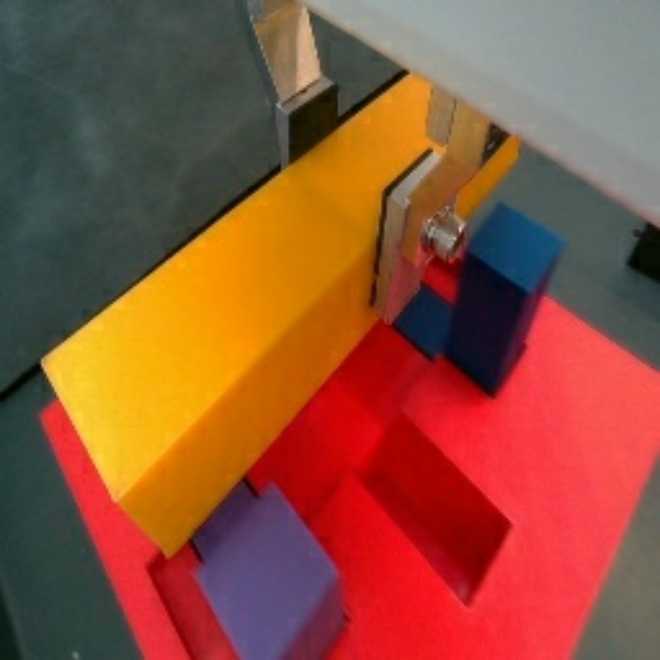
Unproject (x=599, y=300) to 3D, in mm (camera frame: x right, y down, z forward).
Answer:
(199, -18, 287)

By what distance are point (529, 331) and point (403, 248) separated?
11.6cm

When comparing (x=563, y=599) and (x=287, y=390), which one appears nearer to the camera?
(x=287, y=390)

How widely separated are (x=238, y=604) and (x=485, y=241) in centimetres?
13.9

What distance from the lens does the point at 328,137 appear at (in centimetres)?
13.9

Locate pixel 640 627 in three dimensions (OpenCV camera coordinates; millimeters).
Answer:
(152, 106, 192)

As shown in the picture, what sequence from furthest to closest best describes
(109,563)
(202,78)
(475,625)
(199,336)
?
(202,78) > (109,563) > (475,625) > (199,336)

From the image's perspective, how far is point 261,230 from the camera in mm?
119

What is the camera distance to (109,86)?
31.7 centimetres

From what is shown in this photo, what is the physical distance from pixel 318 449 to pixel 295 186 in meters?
0.108

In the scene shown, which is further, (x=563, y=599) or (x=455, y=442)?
(x=455, y=442)

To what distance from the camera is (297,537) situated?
0.119 meters

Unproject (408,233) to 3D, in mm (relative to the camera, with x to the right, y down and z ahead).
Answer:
(23, -20, 109)

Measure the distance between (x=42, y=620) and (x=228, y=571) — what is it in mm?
170

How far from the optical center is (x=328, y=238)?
117mm

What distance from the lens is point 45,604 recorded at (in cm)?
21.8

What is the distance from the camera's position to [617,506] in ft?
0.551

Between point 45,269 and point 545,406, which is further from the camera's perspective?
point 45,269

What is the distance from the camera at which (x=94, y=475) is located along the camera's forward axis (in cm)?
19.3

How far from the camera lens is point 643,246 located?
0.287 metres

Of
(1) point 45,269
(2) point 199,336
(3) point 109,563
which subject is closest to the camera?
(2) point 199,336

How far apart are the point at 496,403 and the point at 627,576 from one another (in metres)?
0.097

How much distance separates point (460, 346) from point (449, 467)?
0.044m
